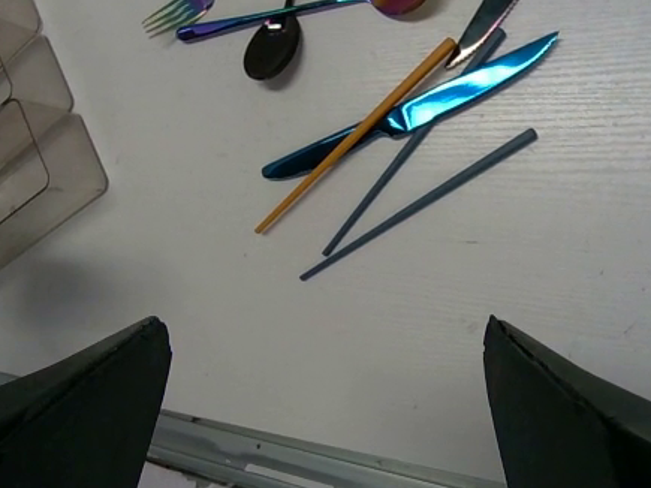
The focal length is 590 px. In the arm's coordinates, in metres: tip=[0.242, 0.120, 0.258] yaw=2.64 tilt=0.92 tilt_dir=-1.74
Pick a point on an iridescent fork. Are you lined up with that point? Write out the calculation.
Iridescent fork: at (192, 3)
Going straight down, the gripper lands at: (492, 280)
Error right in the picture ≈ -0.228 m
Error up in the picture ≈ 0.208 m
Picture right, in the arm's axes = (cos(yaw), sin(yaw)) = (cos(2.64), sin(2.64)) = (-0.877, 0.481)
Picture up, in the arm's axes = (-sin(yaw), cos(yaw)) = (-0.481, -0.877)
Move = error right × picture right + error up × picture up = -0.228 × (-0.877, 0.481) + 0.208 × (-0.481, -0.877) = (0.100, -0.292) m
Target = tip + move = (0.242, 0.120) + (0.100, -0.292) = (0.342, -0.172) m
Length of the move = √(0.100² + (-0.292)²) = 0.309 m
Lined up (within 0.02 m)? 0.309 ≥ 0.02, so no
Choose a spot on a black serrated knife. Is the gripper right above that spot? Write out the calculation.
Black serrated knife: at (485, 24)
Going straight down, the gripper lands at: (492, 280)
Error right in the picture ≈ -0.004 m
Error up in the picture ≈ 0.162 m
Picture right, in the arm's axes = (cos(yaw), sin(yaw)) = (cos(2.64), sin(2.64)) = (-0.877, 0.481)
Picture up, in the arm's axes = (-sin(yaw), cos(yaw)) = (-0.481, -0.877)
Move = error right × picture right + error up × picture up = -0.004 × (-0.877, 0.481) + 0.162 × (-0.481, -0.877) = (-0.074, -0.144) m
Target = tip + move = (0.242, 0.120) + (-0.074, -0.144) = (0.168, -0.024) m
Length of the move = √((-0.074)² + (-0.144)²) = 0.162 m
Lined up (within 0.02 m)? 0.162 ≥ 0.02, so no
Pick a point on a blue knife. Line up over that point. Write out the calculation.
Blue knife: at (451, 96)
Going straight down, the gripper lands at: (492, 280)
Error right in the picture ≈ -0.026 m
Error up in the picture ≈ 0.118 m
Picture right, in the arm's axes = (cos(yaw), sin(yaw)) = (cos(2.64), sin(2.64)) = (-0.877, 0.481)
Picture up, in the arm's axes = (-sin(yaw), cos(yaw)) = (-0.481, -0.877)
Move = error right × picture right + error up × picture up = -0.026 × (-0.877, 0.481) + 0.118 × (-0.481, -0.877) = (-0.034, -0.116) m
Target = tip + move = (0.242, 0.120) + (-0.034, -0.116) = (0.208, 0.004) m
Length of the move = √((-0.034)² + (-0.116)²) = 0.121 m
Lined up before the move (within 0.02 m)? 0.121 ≥ 0.02, so no
